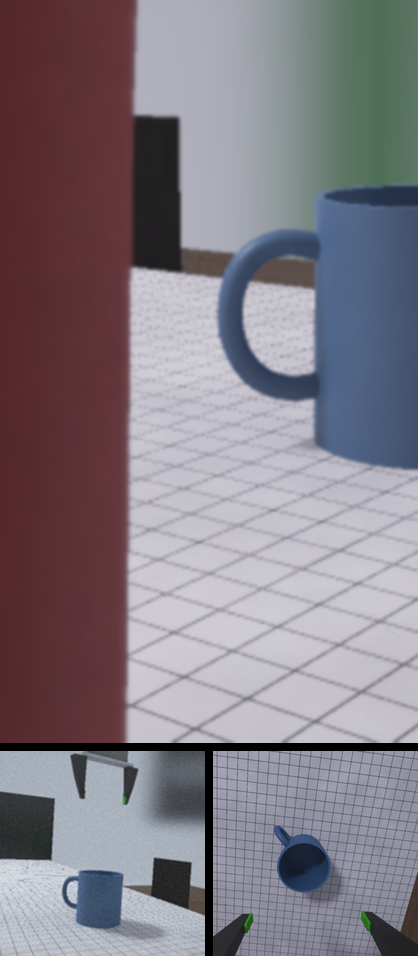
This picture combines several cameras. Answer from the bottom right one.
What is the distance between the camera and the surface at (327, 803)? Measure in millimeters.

~331mm

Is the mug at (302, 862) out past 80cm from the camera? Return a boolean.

false

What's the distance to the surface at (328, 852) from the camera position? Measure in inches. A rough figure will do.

~14in

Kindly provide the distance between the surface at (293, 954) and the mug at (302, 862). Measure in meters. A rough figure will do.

~0.24m

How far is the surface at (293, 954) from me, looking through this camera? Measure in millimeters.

~407mm

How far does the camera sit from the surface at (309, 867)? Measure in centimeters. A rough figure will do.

~35cm

